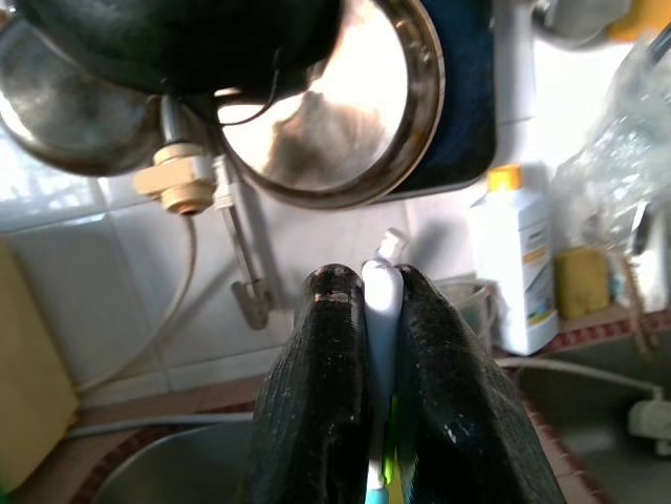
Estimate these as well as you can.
depth from camera for the spot at pixel <356, 389>
(Unit: mm)
approx. 61 mm
Along the viewing direction, how far away is the spot at pixel <136, 163> (mm)?
approx. 456 mm
I'd like to know the distance between the spot at pixel <302, 83> and the spot at pixel <349, 137>. (Unit: mm)
approx. 74 mm
